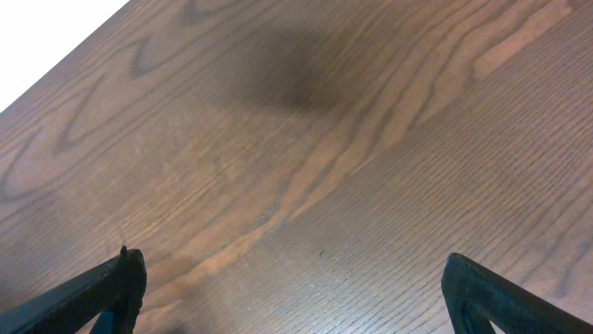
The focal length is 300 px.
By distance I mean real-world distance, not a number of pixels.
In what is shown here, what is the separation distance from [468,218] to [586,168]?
102mm

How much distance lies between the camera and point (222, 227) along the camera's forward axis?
313mm

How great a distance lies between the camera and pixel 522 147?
0.861 ft

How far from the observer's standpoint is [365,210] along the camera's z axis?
0.28 metres

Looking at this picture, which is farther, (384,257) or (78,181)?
(78,181)

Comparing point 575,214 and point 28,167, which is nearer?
point 575,214

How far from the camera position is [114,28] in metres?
0.38

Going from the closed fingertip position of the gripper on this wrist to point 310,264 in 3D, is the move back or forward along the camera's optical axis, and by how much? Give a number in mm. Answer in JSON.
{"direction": "forward", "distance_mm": 193}

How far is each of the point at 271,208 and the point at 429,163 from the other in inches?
6.17

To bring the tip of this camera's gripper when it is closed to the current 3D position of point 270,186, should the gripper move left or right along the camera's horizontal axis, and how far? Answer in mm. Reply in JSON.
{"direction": "left", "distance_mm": 24}

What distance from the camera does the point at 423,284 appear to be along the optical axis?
0.26 metres

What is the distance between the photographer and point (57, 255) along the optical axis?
353 millimetres

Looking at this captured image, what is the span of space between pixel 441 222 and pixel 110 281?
0.26 meters

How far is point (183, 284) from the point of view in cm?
31.4

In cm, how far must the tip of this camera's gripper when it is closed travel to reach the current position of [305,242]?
20.2

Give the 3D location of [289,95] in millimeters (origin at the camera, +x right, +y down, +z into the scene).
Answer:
(-5, -74, 318)

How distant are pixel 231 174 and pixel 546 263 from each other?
294 millimetres

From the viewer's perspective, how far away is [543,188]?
0.835 ft

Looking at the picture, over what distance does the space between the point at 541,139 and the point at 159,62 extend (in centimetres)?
40.5

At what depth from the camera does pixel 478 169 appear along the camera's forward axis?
0.879 feet

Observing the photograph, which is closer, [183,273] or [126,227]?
[183,273]

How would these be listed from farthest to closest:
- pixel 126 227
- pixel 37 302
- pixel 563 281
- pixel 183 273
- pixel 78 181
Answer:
pixel 78 181 > pixel 126 227 > pixel 183 273 > pixel 563 281 > pixel 37 302

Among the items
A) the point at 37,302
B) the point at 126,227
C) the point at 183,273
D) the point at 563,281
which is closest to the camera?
the point at 37,302

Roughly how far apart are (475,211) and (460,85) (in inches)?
4.60

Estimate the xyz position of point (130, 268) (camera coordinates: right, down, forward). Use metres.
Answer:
(-0.048, 0.030, 0.087)

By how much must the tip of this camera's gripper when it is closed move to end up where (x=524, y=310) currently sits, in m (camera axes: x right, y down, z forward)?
(0.049, -0.004, -0.032)

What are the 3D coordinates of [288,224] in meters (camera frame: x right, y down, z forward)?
(-0.005, 0.059, 0.298)
